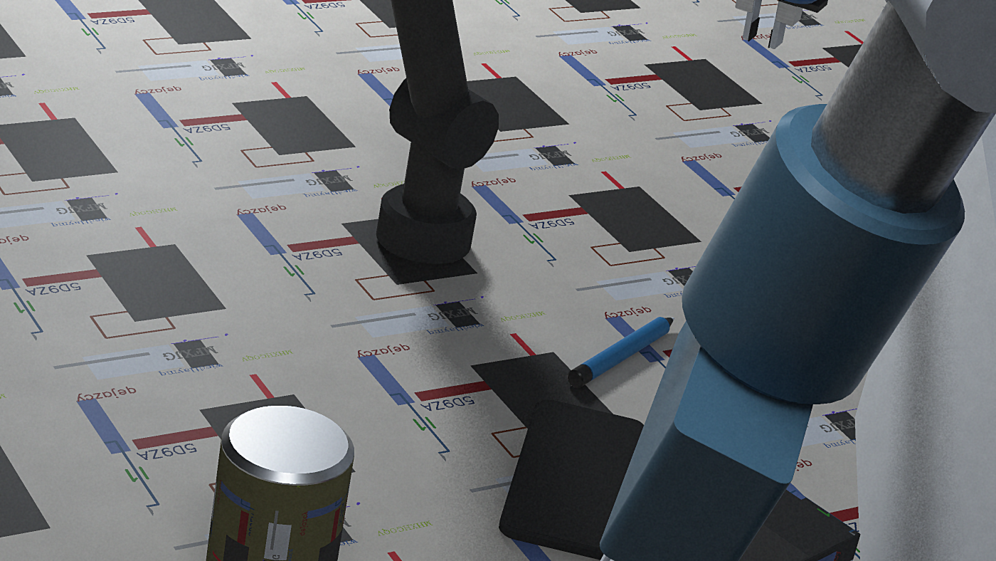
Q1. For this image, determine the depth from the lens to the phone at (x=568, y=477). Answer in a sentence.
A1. The phone at (x=568, y=477) appears at a camera distance of 149 cm.

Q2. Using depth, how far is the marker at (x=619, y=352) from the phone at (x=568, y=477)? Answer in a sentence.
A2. distance from the marker at (x=619, y=352) to the phone at (x=568, y=477) is roughly 16 cm

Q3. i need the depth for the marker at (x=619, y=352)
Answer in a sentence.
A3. By my estimate, the marker at (x=619, y=352) is 163 cm from the camera.

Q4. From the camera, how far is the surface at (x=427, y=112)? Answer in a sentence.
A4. Seen from the camera, the surface at (x=427, y=112) lies at a depth of 166 cm.

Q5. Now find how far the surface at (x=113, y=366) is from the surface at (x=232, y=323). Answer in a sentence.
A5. The 3D distance between the surface at (x=232, y=323) and the surface at (x=113, y=366) comes to 10 cm.

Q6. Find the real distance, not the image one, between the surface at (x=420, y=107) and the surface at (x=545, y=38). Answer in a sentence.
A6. The distance separating the surface at (x=420, y=107) and the surface at (x=545, y=38) is roughly 47 cm.

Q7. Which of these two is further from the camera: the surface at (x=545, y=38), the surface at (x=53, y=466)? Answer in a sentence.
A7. As for the surface at (x=545, y=38) and the surface at (x=53, y=466), the farther away is the surface at (x=545, y=38).

